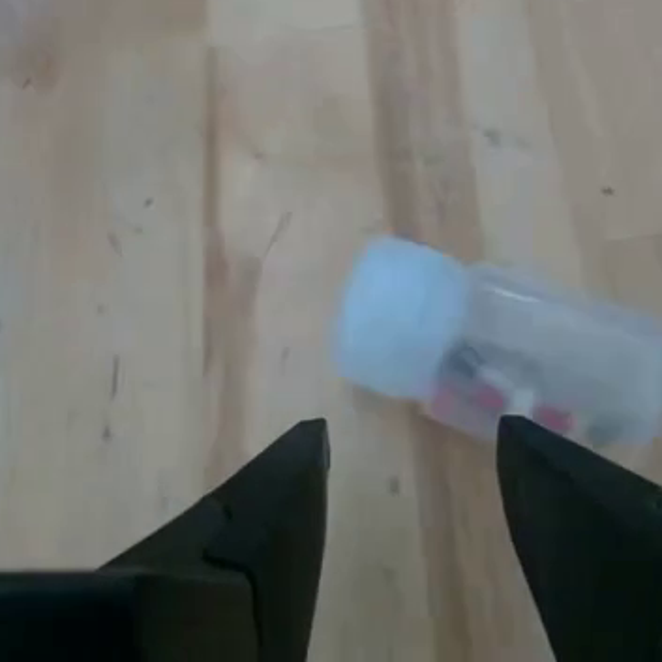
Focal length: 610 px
Aiming the tool tip at the small white bottle without moving forward requires 1.4 centimeters to the right and 0.8 centimeters up.
Along the gripper's pointing direction, the small white bottle lies ahead of the fingertips by 2.8 centimeters.
